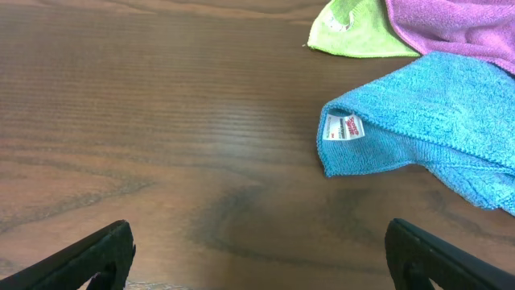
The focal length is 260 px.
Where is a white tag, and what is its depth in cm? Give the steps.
Position in the image: (342, 127)
Edge pixels: (323, 127), (363, 127)
Size in pixels = 363 - 323 = 40 px
Real size ≈ 2.9 cm
Depth = focal length × real size / size in pixels = 260 × 2.9 / 40 = 18.9 cm
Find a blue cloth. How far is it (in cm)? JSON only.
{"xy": [435, 109], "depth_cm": 19.6}
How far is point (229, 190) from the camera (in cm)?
18.9
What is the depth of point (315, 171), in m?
0.201
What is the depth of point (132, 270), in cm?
16.1
